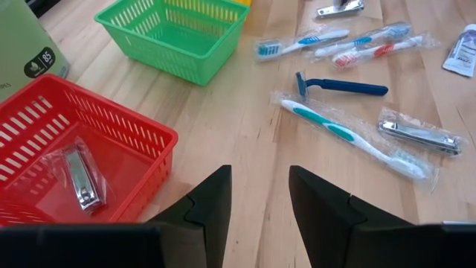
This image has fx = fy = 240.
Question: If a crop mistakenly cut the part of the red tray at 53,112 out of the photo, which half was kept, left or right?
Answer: right

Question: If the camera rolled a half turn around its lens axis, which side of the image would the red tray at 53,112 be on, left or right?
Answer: right

